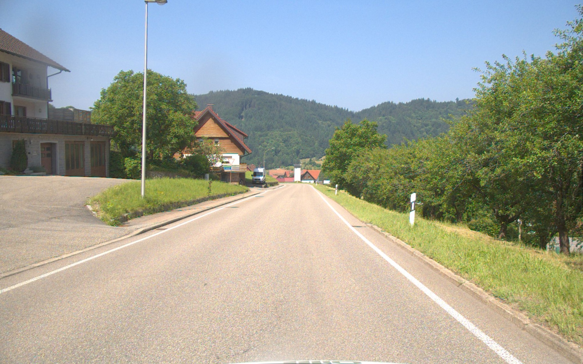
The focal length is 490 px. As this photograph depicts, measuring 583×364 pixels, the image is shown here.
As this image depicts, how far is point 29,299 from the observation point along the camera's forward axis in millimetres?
6370

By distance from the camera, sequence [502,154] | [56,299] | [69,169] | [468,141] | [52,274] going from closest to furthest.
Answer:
[56,299] < [52,274] < [502,154] < [468,141] < [69,169]

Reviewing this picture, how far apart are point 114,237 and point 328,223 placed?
7.63 metres

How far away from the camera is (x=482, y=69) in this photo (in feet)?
49.4

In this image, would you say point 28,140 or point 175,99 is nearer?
point 28,140

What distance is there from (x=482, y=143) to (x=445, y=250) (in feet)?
33.9

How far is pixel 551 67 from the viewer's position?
10.8 m

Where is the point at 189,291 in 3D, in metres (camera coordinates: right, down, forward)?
(-1.45, 1.47, 6.70)

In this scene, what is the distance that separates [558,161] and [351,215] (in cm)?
1175

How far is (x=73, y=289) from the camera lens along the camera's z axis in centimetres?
693

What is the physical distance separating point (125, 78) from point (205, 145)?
14.7 m

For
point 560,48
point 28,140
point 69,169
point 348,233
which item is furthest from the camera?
point 69,169

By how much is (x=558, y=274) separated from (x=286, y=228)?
32.6 ft

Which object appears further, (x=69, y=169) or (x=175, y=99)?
(x=175, y=99)

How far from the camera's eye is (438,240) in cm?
1072

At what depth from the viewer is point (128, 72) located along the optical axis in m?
54.2

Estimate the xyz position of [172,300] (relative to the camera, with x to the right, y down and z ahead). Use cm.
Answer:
(-160, 149, 631)

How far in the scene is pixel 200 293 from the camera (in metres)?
6.62

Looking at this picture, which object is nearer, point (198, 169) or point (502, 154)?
point (502, 154)

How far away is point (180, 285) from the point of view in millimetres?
7110

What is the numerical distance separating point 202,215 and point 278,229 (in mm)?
6497

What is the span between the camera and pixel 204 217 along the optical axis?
2051cm

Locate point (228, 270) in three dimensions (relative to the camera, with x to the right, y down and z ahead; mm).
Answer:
(-1153, 1495, 8386)
